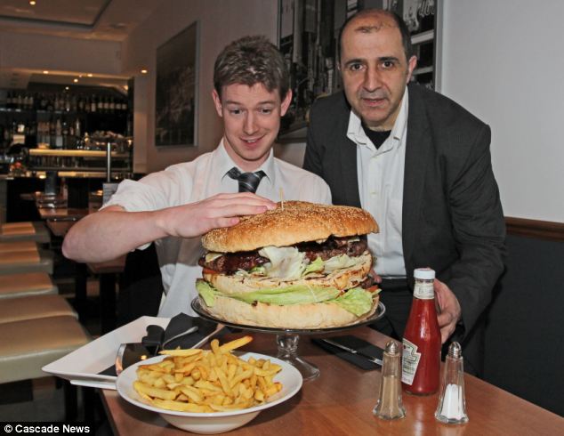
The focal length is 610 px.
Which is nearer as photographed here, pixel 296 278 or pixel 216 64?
pixel 296 278

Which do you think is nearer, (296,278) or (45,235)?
(296,278)

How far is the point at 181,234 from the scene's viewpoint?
5.22 feet

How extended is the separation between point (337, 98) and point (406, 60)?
1.51 feet

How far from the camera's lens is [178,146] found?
8312 mm

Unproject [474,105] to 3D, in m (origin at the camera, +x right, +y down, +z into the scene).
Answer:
(0.90, -0.53, 2.87)

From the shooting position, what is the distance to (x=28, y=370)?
8.36 feet

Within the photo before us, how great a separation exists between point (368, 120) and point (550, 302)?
1057 millimetres

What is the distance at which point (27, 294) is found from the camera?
370cm

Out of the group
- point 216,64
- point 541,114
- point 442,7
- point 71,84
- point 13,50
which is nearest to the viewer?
point 216,64

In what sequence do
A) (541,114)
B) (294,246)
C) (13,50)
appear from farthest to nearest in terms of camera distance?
(13,50)
(541,114)
(294,246)

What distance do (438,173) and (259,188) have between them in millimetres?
662

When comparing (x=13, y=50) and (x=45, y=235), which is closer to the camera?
(x=45, y=235)

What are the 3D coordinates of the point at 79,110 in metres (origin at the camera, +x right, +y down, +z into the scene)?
(-4.49, -2.38, 13.55)

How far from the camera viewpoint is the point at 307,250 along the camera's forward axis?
154 centimetres

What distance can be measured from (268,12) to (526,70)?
129 inches

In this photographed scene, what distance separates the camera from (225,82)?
1995 mm

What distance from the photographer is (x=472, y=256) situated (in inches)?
80.0

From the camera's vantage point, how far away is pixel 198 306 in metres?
1.53

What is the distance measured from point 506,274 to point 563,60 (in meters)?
0.91

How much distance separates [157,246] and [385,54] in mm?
1076

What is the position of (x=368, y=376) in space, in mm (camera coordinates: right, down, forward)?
(206, 378, 1453)

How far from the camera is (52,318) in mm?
2998
